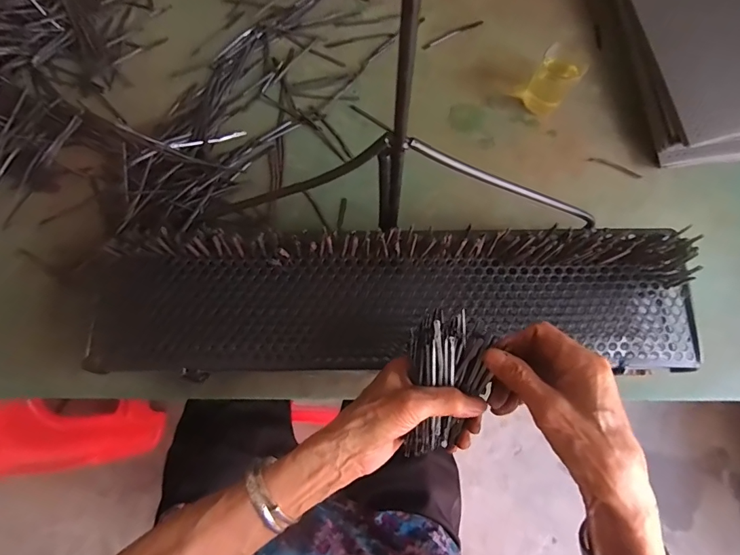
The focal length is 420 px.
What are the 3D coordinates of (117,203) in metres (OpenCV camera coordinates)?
(-0.321, -0.093, 0.526)

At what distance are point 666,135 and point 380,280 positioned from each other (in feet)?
1.375

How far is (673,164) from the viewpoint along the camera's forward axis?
1.737 ft

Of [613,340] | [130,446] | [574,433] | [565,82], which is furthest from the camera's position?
[130,446]

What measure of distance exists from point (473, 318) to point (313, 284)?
16.5 cm

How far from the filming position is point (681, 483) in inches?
40.41

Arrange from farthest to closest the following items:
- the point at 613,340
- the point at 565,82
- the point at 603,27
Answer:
the point at 603,27 → the point at 565,82 → the point at 613,340

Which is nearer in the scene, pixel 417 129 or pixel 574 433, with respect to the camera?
pixel 574 433

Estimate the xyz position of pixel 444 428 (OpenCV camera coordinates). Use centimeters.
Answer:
(6.2, 12.6, 34.6)

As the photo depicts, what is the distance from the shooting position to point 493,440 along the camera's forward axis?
3.387 ft

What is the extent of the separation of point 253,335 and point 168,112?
0.360 m

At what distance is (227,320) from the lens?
417 mm

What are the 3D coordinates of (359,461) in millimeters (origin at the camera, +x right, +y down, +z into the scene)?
(-8, 145, 327)

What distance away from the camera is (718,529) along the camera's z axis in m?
1.040

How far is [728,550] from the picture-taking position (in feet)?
3.431

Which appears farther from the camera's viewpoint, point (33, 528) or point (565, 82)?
point (33, 528)

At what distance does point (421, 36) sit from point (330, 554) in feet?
2.091

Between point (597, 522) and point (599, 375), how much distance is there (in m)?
0.102

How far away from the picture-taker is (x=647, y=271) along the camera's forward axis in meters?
0.424

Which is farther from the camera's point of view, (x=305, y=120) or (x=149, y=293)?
(x=305, y=120)

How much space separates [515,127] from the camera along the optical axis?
0.567 m

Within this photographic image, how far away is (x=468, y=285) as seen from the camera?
42.8 centimetres

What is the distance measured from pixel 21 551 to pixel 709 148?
5.001ft
